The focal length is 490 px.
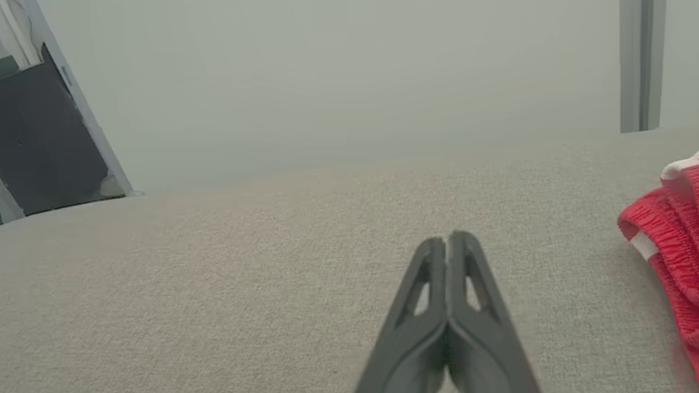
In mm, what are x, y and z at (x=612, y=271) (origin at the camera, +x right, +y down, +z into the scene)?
(168, 49, 289)

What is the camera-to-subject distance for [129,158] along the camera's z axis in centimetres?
106.1

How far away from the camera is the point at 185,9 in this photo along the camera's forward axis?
874mm

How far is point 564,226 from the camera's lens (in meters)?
0.342

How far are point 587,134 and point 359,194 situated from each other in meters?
0.499

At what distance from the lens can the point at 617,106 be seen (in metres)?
0.746

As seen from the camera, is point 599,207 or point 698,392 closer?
point 698,392

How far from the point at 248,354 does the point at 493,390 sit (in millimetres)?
281

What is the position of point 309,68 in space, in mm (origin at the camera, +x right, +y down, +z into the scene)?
(-65, -217, 865)

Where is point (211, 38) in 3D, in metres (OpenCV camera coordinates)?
(-0.227, -0.267, 0.886)

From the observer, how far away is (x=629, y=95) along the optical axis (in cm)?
73.1

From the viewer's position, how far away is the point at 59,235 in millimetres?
610

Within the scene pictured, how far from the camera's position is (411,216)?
411mm

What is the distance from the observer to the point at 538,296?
0.289 m

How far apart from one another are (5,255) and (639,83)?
0.881 meters

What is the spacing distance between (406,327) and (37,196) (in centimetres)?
186.3

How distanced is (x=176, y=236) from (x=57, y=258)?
5.15 inches

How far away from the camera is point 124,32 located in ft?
3.041

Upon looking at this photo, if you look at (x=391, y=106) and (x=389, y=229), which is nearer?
(x=389, y=229)

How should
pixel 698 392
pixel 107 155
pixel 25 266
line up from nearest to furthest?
pixel 698 392, pixel 25 266, pixel 107 155

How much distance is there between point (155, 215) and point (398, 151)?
0.437m

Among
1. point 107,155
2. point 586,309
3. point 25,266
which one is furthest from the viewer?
point 107,155

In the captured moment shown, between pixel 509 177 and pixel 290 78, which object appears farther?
pixel 290 78
